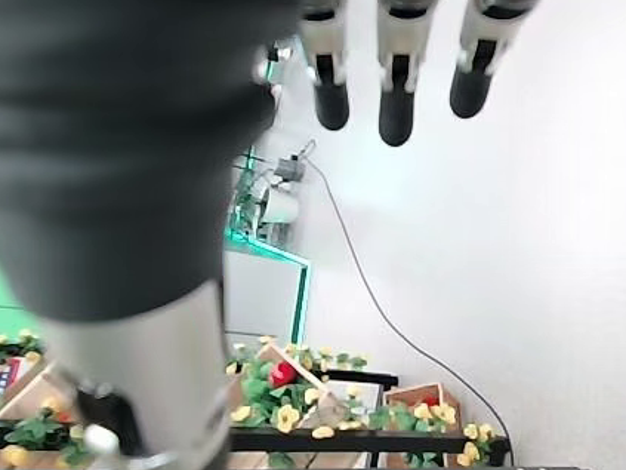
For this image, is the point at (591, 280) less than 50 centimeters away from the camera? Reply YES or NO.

NO

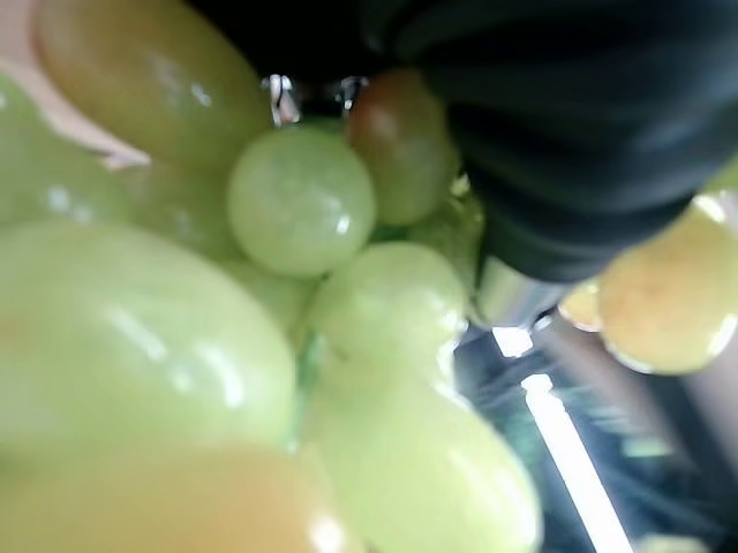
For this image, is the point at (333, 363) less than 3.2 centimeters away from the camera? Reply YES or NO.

NO

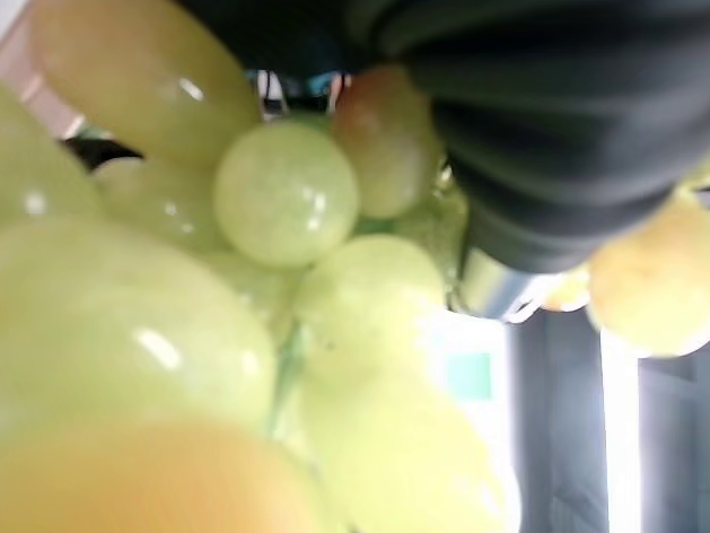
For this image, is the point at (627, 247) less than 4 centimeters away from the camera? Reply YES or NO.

NO

